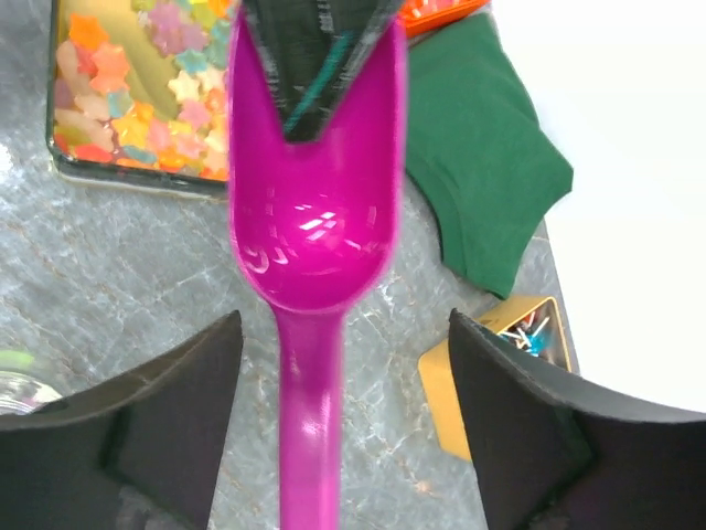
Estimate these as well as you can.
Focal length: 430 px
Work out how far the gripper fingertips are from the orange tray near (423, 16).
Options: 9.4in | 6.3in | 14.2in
14.2in
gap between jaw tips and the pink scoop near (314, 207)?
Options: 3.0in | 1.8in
1.8in
